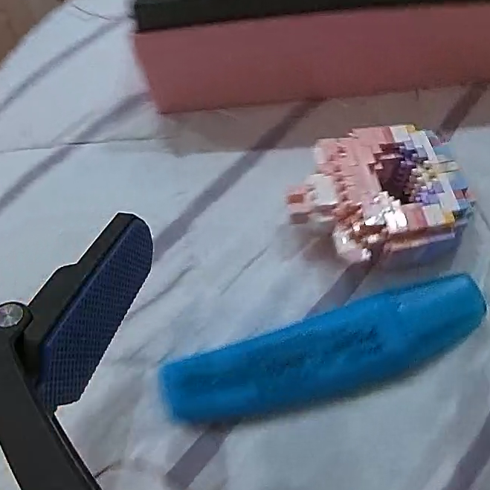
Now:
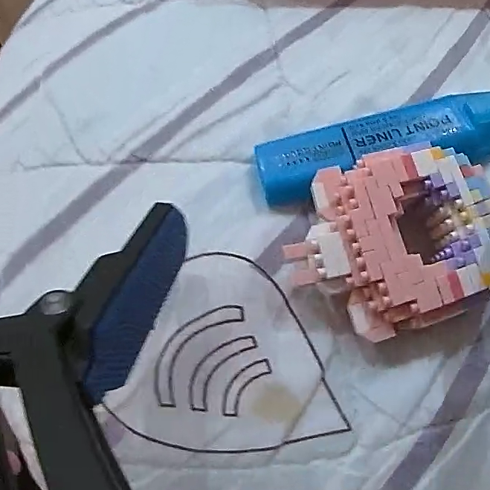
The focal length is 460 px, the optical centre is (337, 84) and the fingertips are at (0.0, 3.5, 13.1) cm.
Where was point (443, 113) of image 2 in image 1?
[368, 323]
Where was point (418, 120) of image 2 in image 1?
[337, 336]
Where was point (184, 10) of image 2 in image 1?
[95, 158]
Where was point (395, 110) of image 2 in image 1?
[312, 319]
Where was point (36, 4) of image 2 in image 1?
out of view
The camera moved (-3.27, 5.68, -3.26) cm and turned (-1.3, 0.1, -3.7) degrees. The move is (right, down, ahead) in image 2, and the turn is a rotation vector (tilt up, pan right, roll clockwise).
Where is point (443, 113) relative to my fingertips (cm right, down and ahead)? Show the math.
Match in image 1: (368, 323)
Lens distortion: too large to triangulate
Depth ≈ 15.6 cm
Right of the camera = (x − centre x) × depth / focal length = (443 − 337) × 15.6 / 460 = 3.6 cm
Down from the camera = (y − centre y) × depth / focal length = (113 − 84) × 15.6 / 460 = 1.0 cm
From the fingertips = (right, down, depth) − fingertips = (3.6, 1.0, 15.6) − (0.0, 3.5, 13.1) = (3.6, -2.5, 2.5) cm
Between the fingers? no
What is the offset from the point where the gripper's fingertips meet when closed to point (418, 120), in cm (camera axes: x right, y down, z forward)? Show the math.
Match in image 1: (337, 336)
Lens distortion: too large to triangulate
Depth ≈ 15.3 cm
Right of the camera = (x − centre x) × depth / focal length = (418 − 337) × 15.3 / 460 = 2.7 cm
Down from the camera = (y − centre y) × depth / focal length = (120 − 84) × 15.3 / 460 = 1.2 cm
From the fingertips = (right, down, depth) − fingertips = (2.7, 1.2, 15.3) − (0.0, 3.5, 13.1) = (2.7, -2.3, 2.2) cm
Between the fingers? no
